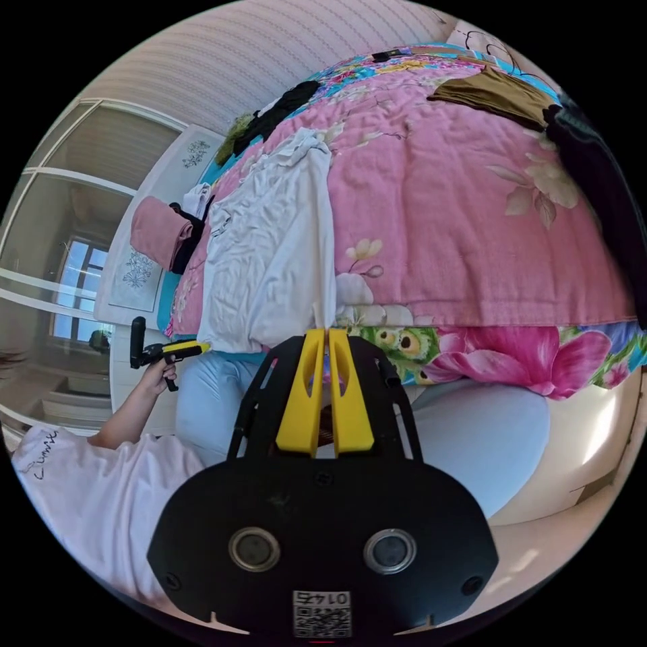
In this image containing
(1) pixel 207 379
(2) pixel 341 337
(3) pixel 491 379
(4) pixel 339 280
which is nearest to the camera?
(2) pixel 341 337

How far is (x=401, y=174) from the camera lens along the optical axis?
0.214m

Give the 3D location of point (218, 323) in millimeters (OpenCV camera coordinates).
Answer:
(-282, -17, 454)

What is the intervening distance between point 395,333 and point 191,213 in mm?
1037

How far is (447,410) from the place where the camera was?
190 mm

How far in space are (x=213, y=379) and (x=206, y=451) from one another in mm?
245

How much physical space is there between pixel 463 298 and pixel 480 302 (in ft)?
0.066

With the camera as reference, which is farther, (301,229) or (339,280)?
(301,229)

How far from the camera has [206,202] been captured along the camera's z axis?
2.502ft

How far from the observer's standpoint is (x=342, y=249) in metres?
0.249

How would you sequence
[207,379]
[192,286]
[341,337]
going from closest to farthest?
[341,337], [207,379], [192,286]

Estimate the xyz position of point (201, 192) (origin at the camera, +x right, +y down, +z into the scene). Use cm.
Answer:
(-65.8, -73.8, 72.4)

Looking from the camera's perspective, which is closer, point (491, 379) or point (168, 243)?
point (491, 379)

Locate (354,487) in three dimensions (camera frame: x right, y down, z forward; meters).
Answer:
(0.008, 0.044, 0.041)

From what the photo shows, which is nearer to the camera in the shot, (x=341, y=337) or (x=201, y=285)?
(x=341, y=337)

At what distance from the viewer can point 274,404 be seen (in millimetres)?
71

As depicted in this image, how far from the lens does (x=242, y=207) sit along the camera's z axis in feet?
1.643

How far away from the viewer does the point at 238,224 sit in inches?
18.96

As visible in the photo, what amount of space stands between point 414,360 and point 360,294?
0.106 metres

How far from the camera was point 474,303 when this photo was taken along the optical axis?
0.156 meters

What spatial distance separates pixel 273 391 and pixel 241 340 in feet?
1.238

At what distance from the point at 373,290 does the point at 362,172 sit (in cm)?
21.0

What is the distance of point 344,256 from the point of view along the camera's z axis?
246 millimetres
